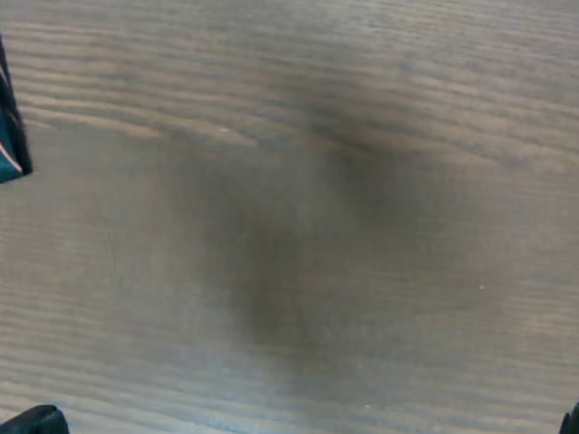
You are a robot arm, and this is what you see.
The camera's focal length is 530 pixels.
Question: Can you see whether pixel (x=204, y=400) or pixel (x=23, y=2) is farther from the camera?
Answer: Pixel (x=23, y=2).

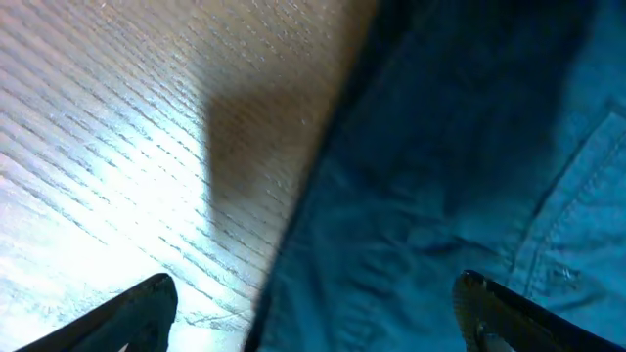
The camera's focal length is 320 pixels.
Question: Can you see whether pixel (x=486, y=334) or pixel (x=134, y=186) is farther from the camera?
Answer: Pixel (x=134, y=186).

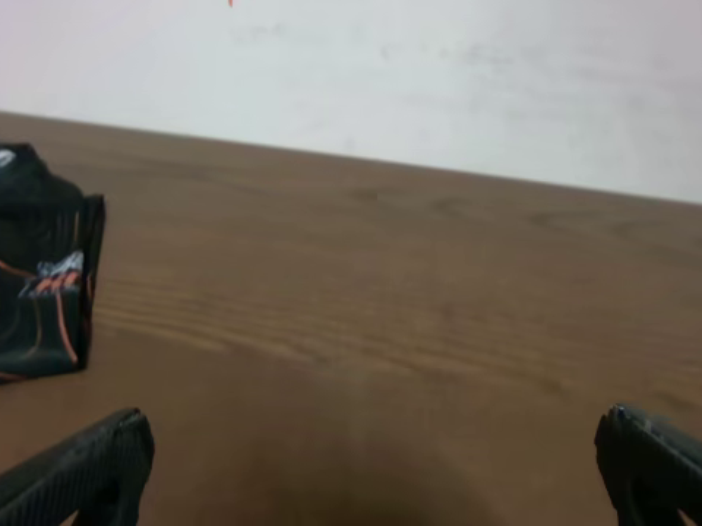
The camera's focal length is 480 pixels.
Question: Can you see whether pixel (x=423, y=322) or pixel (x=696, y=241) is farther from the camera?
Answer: Pixel (x=696, y=241).

